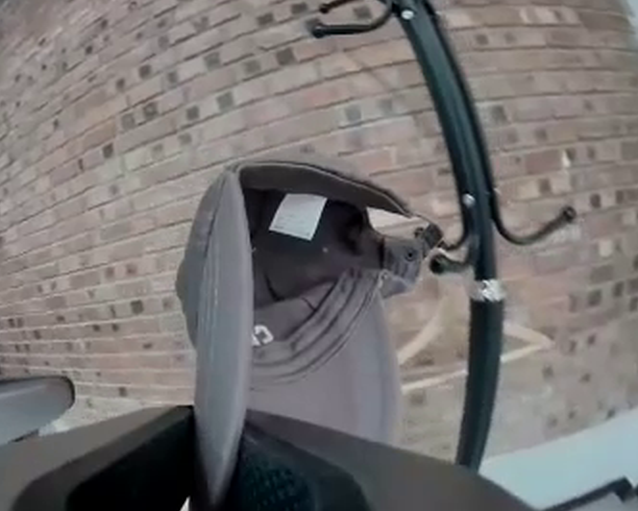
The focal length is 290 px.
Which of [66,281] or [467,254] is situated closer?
[467,254]

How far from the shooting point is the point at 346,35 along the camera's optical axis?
2.052 ft

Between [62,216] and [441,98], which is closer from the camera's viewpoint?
[441,98]

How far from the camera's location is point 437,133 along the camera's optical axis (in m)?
0.668

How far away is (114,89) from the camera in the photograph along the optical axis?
610 mm

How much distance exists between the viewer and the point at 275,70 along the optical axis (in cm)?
63.2

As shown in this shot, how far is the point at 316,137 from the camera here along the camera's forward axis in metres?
0.661

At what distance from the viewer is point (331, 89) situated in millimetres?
644

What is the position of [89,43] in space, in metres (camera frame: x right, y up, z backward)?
(-0.644, 0.691, -0.576)

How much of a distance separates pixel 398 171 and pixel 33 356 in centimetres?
141.4

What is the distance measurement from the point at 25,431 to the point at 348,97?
0.766 metres

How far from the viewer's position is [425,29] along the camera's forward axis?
35.9cm

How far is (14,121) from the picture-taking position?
59.0 cm

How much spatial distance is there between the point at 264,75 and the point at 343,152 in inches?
10.44

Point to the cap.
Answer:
(302, 316)

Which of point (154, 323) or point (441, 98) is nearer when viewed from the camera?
point (441, 98)

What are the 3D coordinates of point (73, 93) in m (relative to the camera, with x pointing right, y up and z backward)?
(-0.708, 0.530, -0.598)

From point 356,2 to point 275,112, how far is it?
1.161 feet
